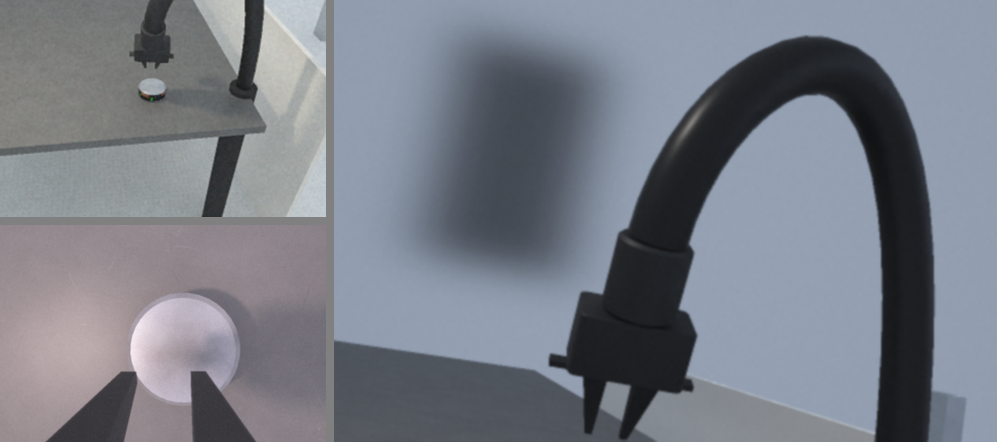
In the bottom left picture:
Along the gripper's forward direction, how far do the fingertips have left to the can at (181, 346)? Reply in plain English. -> The along-axis distance from the fingertips to the can at (181, 346) works out to 2.5 inches.
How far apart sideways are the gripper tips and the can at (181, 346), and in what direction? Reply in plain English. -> The off-center distance of the can at (181, 346) from the gripper centerline is 0.3 inches to the right.
